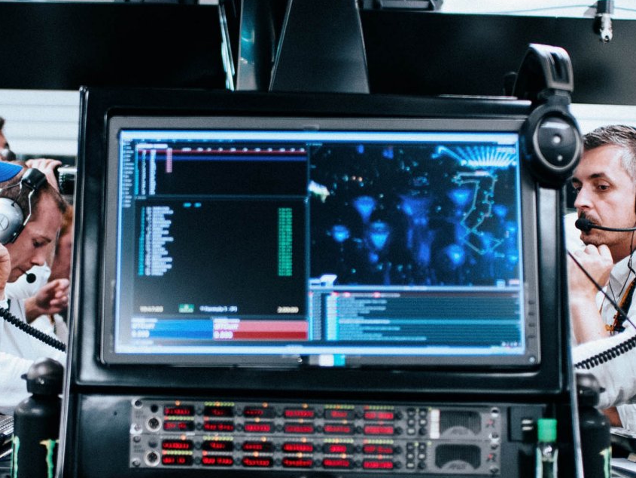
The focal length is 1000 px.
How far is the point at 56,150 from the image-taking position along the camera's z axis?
4759 mm

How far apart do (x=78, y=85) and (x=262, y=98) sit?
2.88m

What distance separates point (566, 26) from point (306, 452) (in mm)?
3153

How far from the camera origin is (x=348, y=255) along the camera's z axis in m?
1.18

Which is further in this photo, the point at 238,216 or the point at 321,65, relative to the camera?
the point at 321,65

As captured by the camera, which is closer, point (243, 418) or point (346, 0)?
point (243, 418)

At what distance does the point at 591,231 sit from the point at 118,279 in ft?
4.98

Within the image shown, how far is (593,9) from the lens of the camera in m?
3.97

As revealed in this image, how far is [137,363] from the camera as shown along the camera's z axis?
113cm

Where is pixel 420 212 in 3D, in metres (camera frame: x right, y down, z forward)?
(0.12, -0.03, 1.19)

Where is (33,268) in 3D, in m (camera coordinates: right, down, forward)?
(-0.98, 0.10, 3.38)

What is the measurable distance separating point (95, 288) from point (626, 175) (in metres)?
1.90

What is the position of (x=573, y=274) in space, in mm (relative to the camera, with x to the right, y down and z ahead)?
(611, 88, 2418)

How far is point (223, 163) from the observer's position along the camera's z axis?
1.19m

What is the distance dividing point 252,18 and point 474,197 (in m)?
0.62

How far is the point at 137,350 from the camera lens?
3.74 feet

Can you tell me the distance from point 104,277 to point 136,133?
0.59 ft

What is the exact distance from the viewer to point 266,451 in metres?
1.09

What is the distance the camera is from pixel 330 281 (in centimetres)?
118

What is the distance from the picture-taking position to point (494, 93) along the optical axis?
4.25 metres

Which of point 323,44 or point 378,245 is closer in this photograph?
point 378,245
